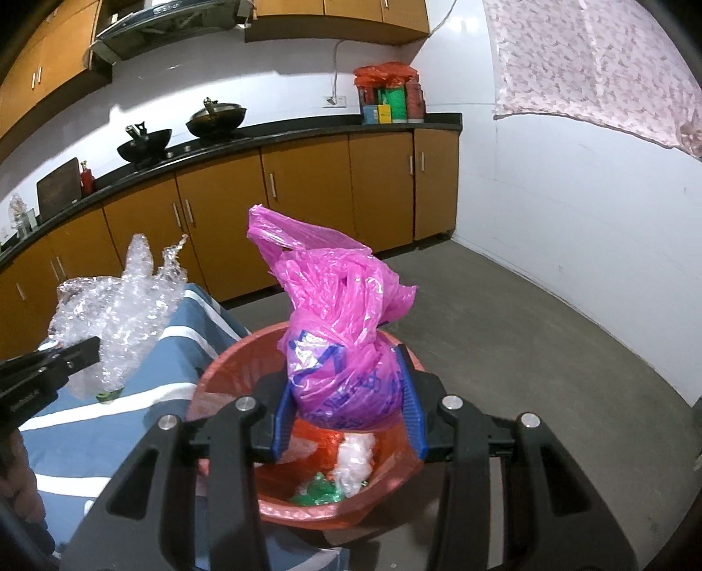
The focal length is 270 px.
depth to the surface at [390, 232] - 146.9 centimetres
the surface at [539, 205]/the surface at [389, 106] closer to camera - the surface at [539, 205]
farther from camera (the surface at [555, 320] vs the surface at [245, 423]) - the surface at [555, 320]
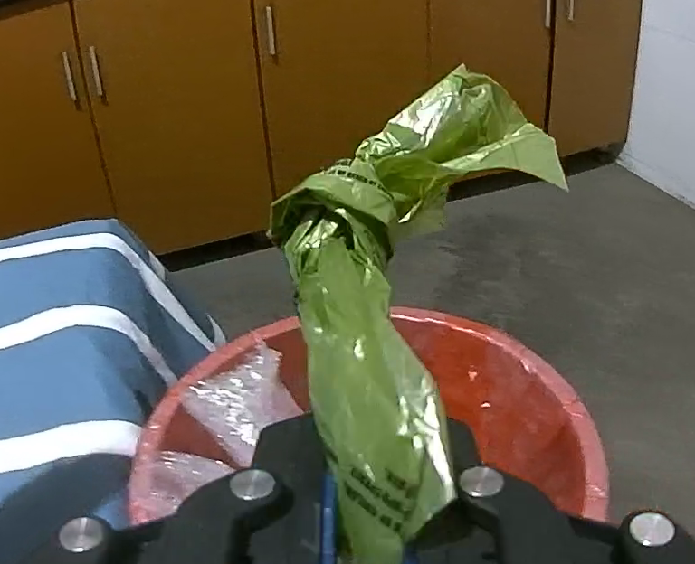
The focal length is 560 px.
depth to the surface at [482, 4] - 120.5 centimetres
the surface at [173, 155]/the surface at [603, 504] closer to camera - the surface at [603, 504]
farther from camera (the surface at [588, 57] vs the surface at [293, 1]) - the surface at [588, 57]
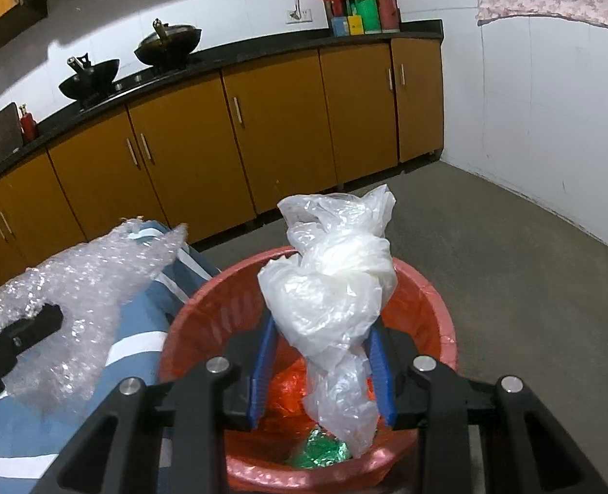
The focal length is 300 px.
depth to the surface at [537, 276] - 79.9 centimetres
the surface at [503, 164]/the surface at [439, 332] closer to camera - the surface at [439, 332]
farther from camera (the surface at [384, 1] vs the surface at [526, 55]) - the surface at [384, 1]
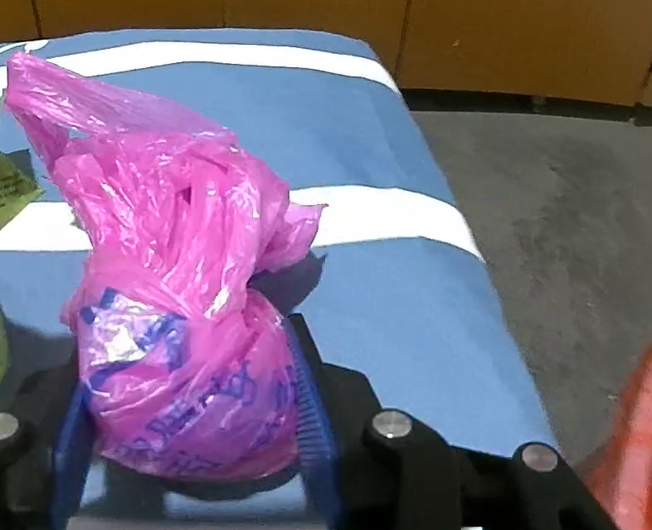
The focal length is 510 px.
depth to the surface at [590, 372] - 77.9 centimetres
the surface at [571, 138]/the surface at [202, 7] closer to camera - the surface at [202, 7]
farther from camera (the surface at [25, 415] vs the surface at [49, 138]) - the surface at [49, 138]
